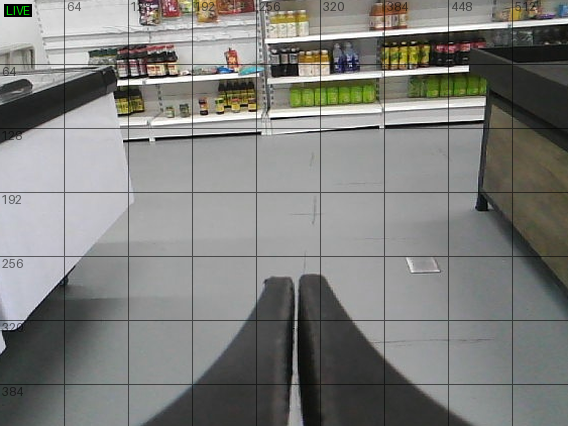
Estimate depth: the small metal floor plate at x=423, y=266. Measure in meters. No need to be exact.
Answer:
2.0 m
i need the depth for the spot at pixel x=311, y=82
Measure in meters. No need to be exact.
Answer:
4.0 m
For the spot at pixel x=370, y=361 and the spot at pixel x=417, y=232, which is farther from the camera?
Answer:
The spot at pixel x=417, y=232
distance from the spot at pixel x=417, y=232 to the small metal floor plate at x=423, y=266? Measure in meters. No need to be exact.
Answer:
0.3 m
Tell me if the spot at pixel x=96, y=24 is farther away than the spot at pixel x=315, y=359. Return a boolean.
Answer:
True
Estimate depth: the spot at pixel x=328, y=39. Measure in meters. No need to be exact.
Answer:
3.9 m
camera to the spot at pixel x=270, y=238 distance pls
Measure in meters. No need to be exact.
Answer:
2.3 m
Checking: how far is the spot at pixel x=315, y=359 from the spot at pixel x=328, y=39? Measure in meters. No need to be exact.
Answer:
4.1 m
